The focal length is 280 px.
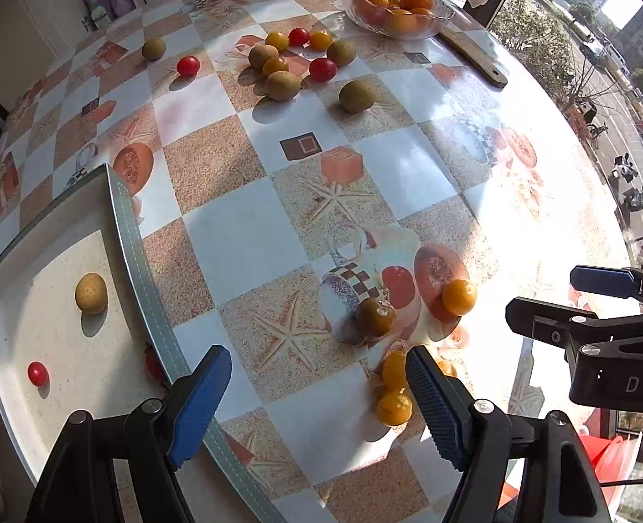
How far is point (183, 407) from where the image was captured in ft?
0.224

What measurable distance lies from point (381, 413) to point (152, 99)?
0.306 metres

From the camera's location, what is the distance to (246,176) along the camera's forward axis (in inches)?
7.08

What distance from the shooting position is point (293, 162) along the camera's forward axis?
0.184 meters

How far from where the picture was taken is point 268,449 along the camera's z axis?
0.144 metres

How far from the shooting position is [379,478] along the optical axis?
0.143m

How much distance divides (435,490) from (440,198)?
0.214 meters

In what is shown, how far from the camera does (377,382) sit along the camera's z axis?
158 millimetres

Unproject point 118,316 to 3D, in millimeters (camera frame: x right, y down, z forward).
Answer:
(-136, 35, 150)

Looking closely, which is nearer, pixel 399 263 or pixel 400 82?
pixel 399 263

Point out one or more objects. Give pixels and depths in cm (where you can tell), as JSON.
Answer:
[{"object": "orange fruit", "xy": [459, 296], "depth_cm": 15.4}, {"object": "white tray", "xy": [142, 263], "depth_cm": 14.8}, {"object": "wooden board", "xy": [470, 54], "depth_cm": 22.6}, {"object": "dark yellow-green tomato", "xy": [374, 316], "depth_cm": 14.8}, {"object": "small red tomato", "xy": [37, 373]}, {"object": "tan round fruit", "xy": [90, 293], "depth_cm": 13.2}]

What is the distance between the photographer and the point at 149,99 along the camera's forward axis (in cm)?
19.2

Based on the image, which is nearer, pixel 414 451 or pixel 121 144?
pixel 414 451

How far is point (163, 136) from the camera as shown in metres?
0.184

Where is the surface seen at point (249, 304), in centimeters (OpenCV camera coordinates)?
(-4.3, 2.5, 16.2)

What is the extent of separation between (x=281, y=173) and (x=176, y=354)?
0.433 feet

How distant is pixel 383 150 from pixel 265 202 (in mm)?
93

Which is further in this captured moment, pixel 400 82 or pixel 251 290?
pixel 400 82
